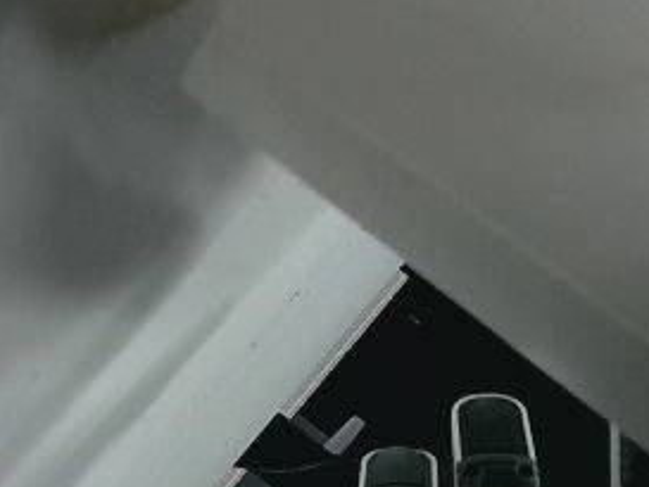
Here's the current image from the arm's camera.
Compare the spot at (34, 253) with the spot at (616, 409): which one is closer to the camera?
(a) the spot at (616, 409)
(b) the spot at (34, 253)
(a) the spot at (616, 409)

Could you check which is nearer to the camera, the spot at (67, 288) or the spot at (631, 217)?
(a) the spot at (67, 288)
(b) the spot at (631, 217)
(b) the spot at (631, 217)

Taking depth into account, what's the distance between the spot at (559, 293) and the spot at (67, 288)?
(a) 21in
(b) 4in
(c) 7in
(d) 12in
(b) 4in

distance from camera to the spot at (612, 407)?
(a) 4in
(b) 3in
(a) 4in

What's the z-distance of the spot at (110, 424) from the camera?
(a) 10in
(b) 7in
(a) 10in

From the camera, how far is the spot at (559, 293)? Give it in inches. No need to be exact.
5in

